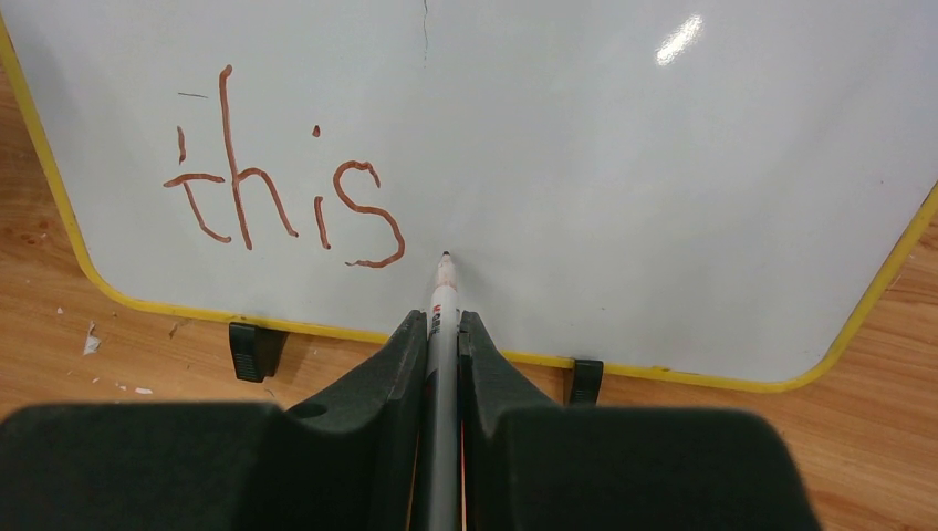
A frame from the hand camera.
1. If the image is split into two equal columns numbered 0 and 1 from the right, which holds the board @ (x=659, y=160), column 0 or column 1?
column 0
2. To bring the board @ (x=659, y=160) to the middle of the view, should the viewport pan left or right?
right
